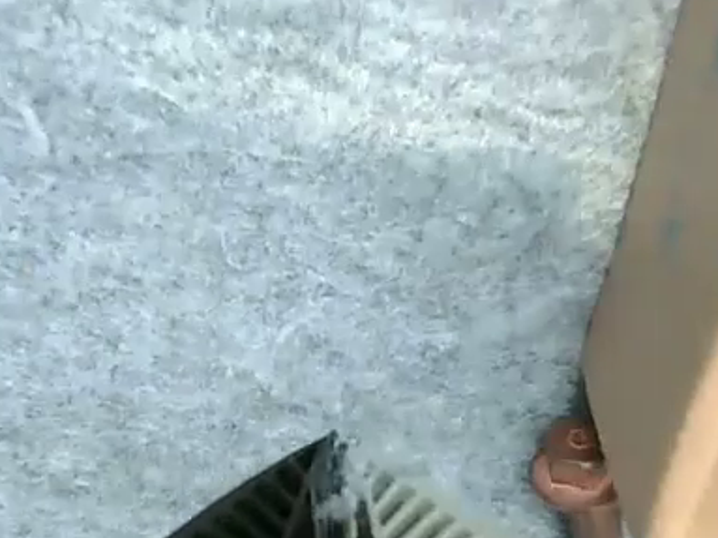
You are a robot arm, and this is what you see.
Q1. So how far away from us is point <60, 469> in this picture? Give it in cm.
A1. 17.3 cm

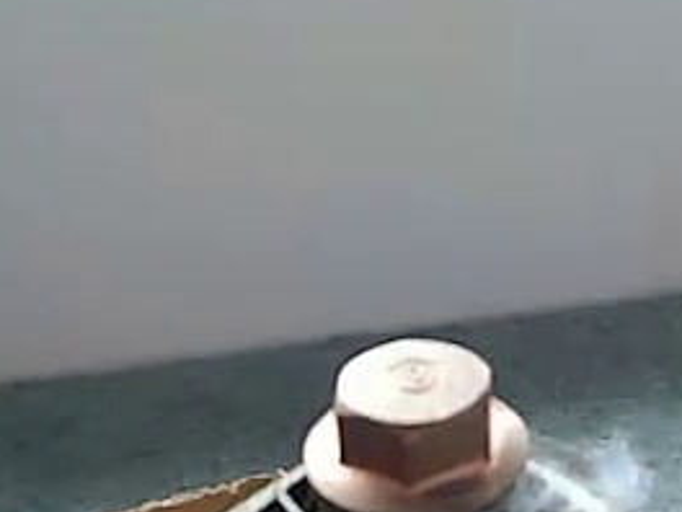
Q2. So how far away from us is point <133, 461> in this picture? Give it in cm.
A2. 48.2 cm

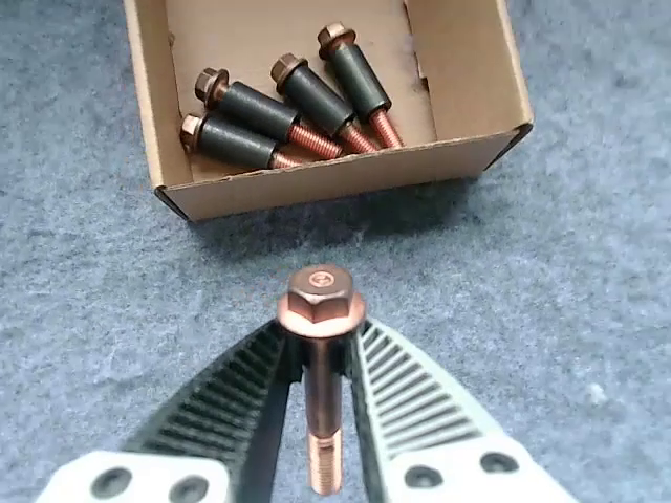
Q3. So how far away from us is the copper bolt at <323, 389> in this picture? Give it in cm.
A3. 12.4 cm

